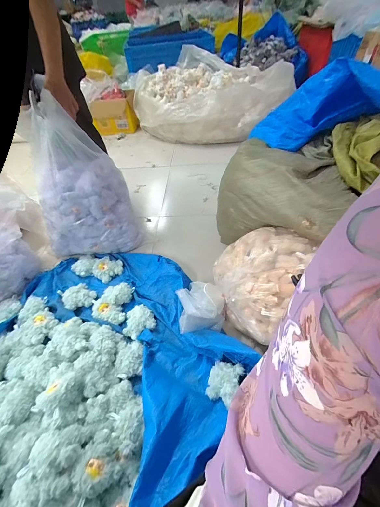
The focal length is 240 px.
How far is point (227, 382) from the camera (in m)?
0.72
